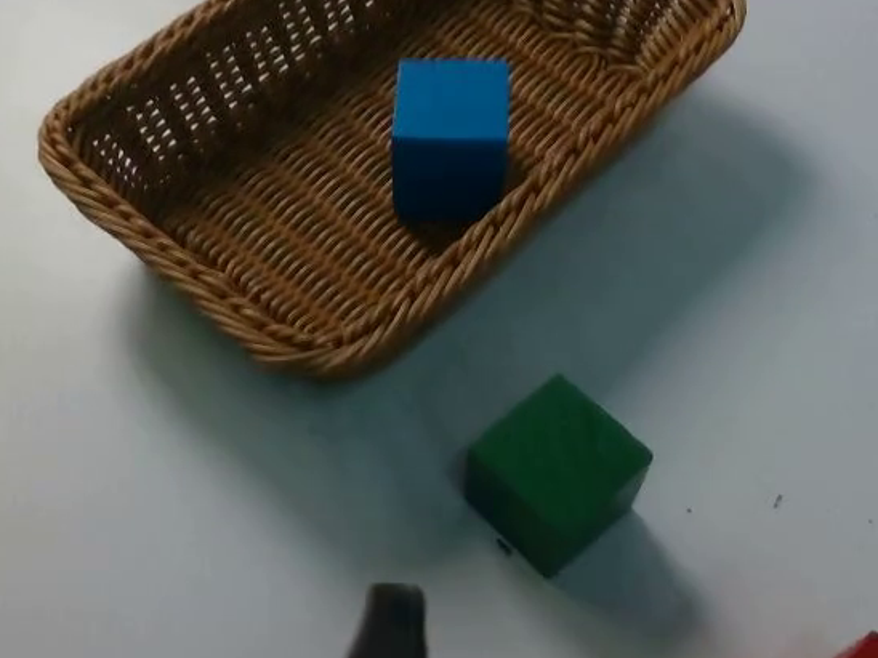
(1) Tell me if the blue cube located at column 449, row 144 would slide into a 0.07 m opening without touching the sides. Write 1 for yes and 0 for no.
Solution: 1
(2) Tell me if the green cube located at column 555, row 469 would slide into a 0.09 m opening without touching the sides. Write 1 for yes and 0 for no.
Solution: 1
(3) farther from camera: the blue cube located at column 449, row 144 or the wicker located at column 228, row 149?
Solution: The wicker.
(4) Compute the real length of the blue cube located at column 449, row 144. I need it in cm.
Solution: 7.1 cm.
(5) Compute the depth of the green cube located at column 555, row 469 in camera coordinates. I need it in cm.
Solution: 35.6 cm.
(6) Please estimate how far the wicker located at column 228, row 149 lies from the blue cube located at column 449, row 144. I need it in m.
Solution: 0.128 m.
